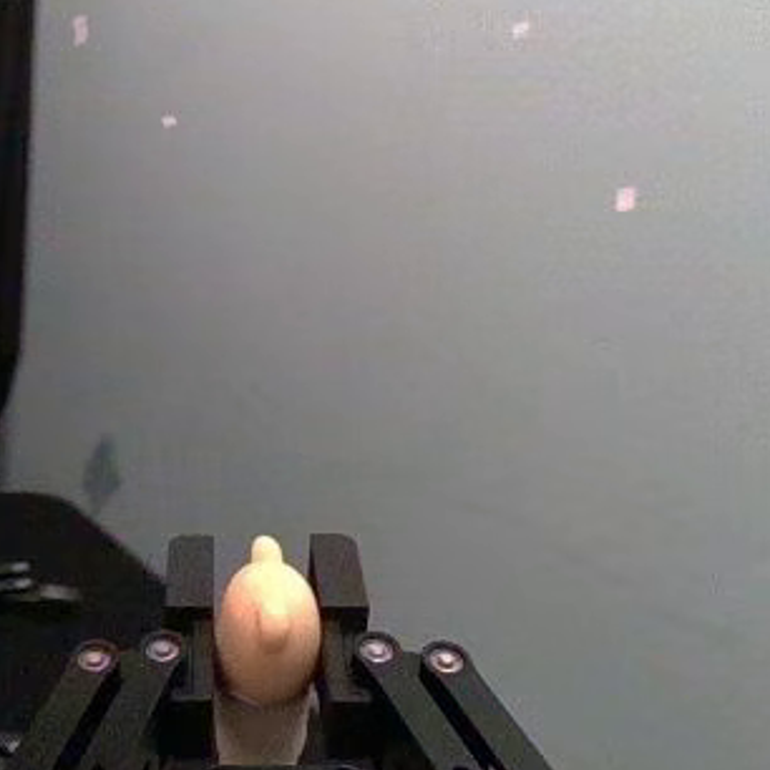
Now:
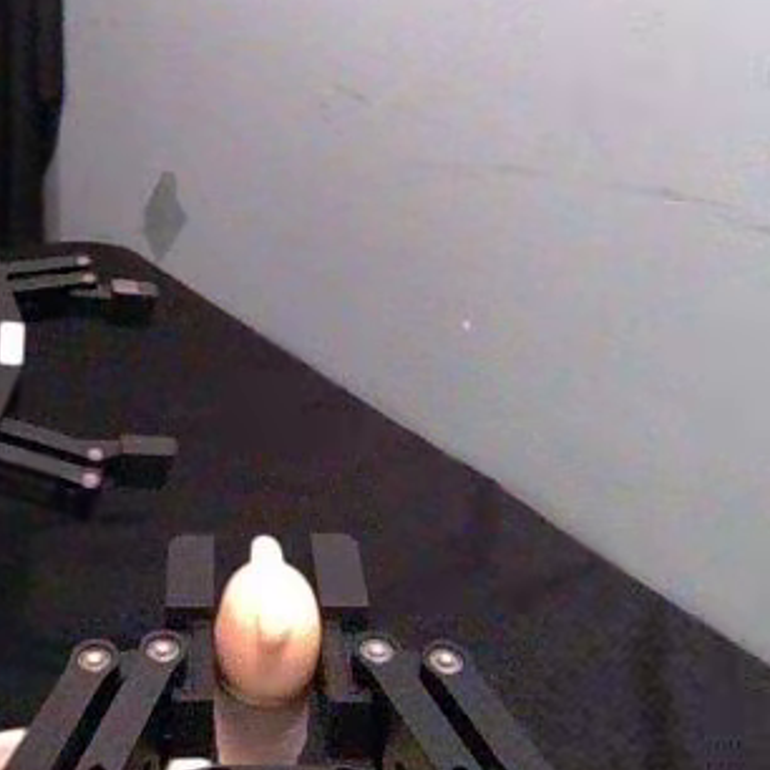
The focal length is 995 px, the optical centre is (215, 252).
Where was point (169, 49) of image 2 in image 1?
[115, 327]
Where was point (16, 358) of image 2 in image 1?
out of view
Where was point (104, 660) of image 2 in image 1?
on the gripper
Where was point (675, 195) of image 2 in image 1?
[507, 517]
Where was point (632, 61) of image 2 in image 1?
[474, 404]
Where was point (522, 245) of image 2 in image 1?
[394, 543]
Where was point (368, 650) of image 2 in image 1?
on the gripper
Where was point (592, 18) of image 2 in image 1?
[444, 365]
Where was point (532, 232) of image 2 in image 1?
[402, 533]
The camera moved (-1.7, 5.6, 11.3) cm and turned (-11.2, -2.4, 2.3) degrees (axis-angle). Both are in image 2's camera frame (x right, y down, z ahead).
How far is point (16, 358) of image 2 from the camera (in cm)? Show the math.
In image 1: out of view, so can't triangulate
Depth by eye ≈ 33.4 cm
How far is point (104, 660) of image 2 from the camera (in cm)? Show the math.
In image 1: it moves with the camera, so can't triangulate
Depth by eye ≈ 13.2 cm
